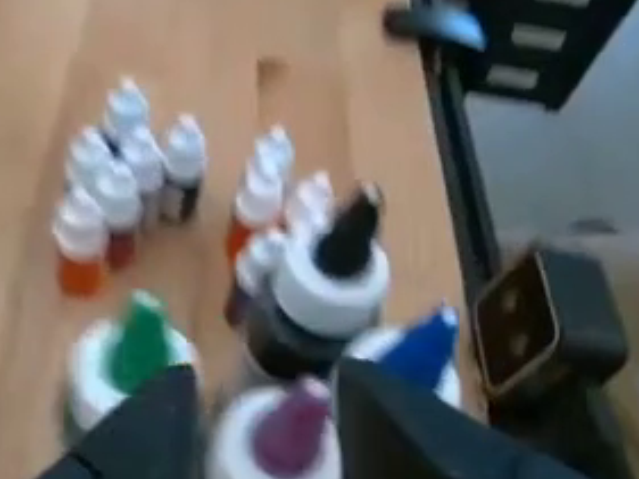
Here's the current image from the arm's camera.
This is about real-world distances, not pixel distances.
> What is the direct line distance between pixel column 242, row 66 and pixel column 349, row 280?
0.228 m.
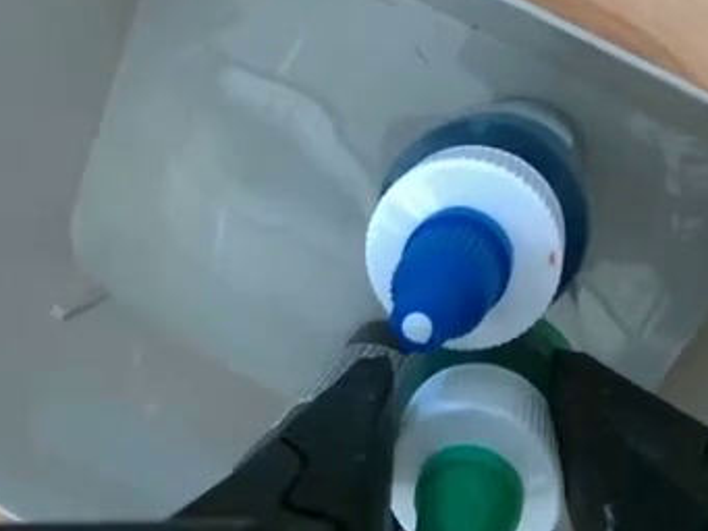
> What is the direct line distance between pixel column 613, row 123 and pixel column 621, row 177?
0.014 m.
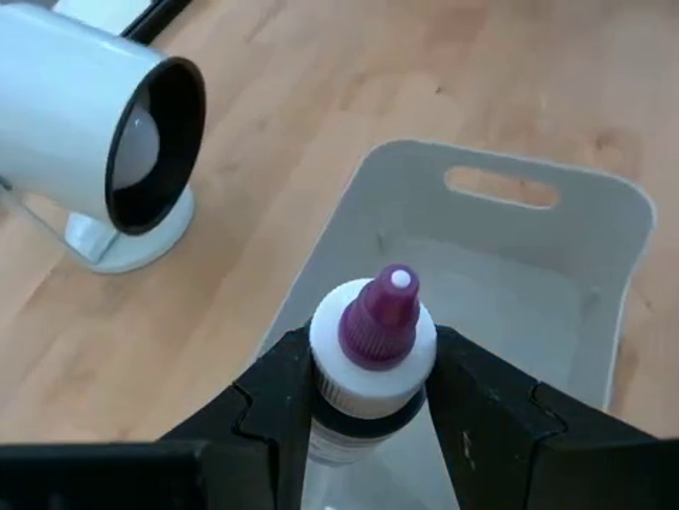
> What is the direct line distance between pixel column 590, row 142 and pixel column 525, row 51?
0.118 m.
